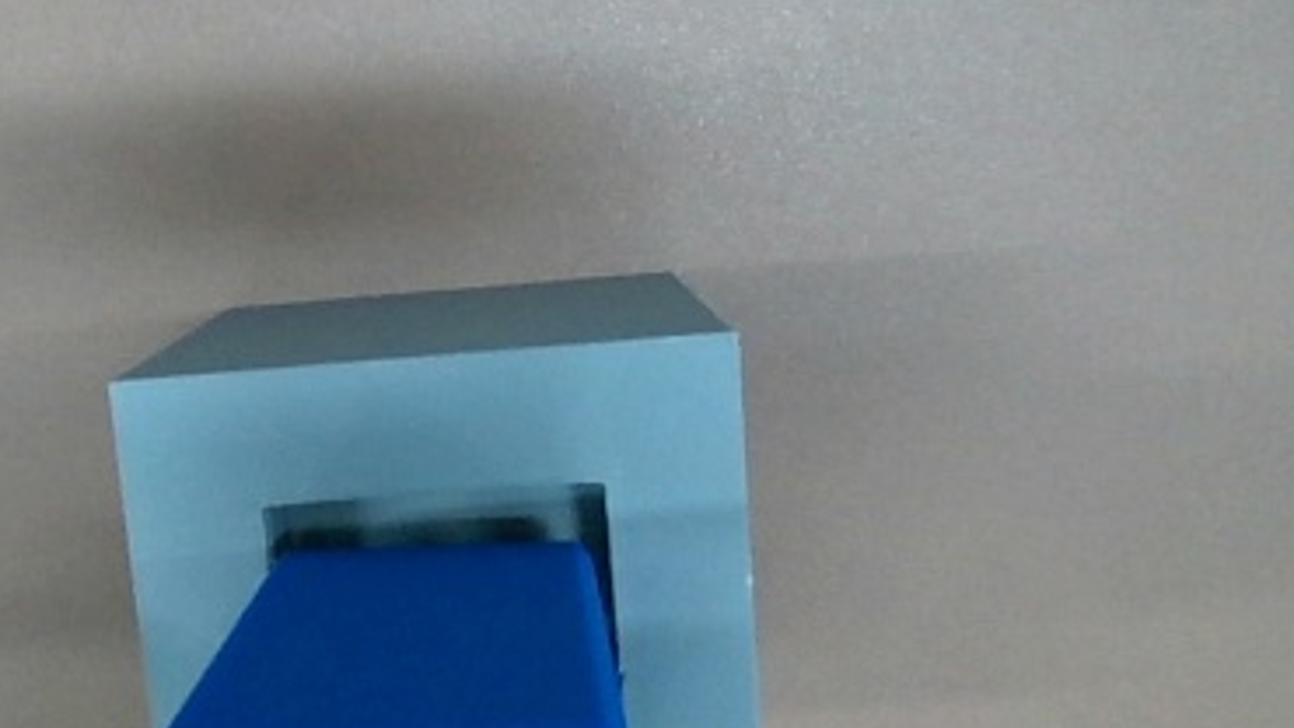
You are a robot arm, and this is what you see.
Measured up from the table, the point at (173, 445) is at 78 mm.
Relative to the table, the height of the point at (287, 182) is 0 mm.
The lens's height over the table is 271 mm.
